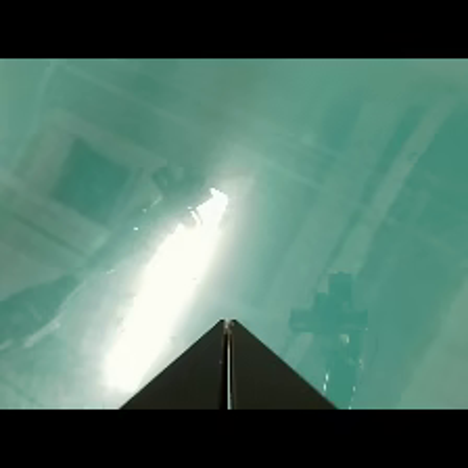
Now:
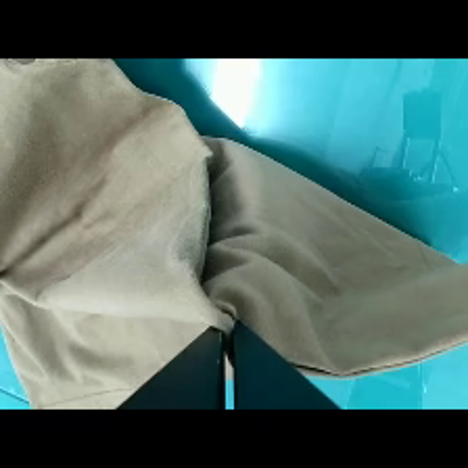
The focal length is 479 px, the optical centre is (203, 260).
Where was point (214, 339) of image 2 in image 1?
on the gripper
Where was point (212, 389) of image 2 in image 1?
on the gripper
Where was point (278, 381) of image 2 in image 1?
on the gripper
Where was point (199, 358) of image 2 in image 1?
on the gripper
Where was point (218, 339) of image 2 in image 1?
on the gripper
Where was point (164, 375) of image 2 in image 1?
on the gripper
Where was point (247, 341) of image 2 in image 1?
on the gripper
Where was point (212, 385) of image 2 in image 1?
on the gripper
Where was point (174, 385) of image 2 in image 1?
on the gripper
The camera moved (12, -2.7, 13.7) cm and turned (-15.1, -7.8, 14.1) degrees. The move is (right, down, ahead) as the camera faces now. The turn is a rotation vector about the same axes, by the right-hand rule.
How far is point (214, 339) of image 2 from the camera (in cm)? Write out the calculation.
In image 1: it moves with the camera, so can't triangulate
Depth ≈ 14.6 cm
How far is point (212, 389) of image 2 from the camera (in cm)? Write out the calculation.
In image 1: it moves with the camera, so can't triangulate
Depth ≈ 12.3 cm
